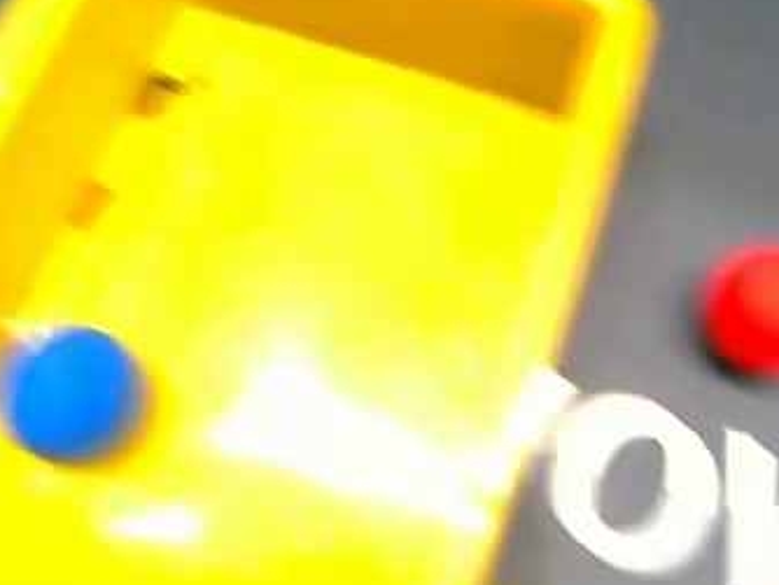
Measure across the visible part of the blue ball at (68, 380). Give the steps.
Physical size: about 3.3 cm
Edge pixels: (68, 327), (68, 462)
Apparent size = 462 - 327 = 135 px
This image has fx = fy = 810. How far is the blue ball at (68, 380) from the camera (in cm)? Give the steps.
Depth = focal length * physical size / apparent size = 810 * 3.3 / 135 = 19.8 cm
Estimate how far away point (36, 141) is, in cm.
20.9
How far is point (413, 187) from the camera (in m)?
0.241
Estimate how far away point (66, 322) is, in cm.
22.4
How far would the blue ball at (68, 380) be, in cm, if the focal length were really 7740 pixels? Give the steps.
Depth = focal length * physical size / apparent size = 7740 * 3.3 / 135 = 189.2 cm
